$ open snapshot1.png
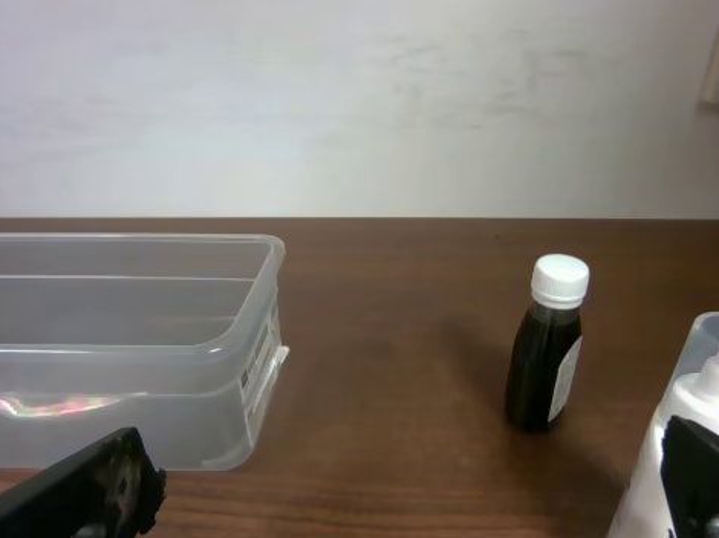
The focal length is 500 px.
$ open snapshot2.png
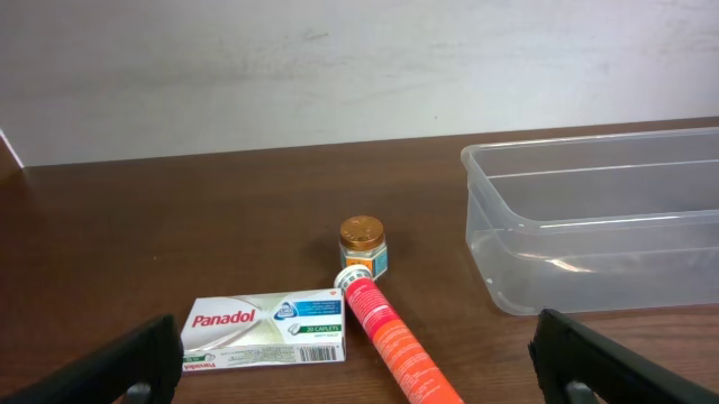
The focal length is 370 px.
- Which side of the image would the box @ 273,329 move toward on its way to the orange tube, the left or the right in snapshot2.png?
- right
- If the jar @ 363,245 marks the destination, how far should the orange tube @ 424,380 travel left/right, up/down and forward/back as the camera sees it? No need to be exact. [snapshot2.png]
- 1 inch left, 3 inches up, 4 inches forward
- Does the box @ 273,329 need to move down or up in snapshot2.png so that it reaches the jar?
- up
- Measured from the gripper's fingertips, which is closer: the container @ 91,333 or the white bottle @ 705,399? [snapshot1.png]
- the white bottle
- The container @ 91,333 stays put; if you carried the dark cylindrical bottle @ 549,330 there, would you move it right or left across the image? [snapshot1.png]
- left
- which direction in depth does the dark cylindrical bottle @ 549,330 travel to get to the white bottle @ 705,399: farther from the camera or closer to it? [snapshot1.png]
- closer
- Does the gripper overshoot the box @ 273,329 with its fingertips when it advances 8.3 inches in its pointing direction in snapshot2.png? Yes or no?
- yes
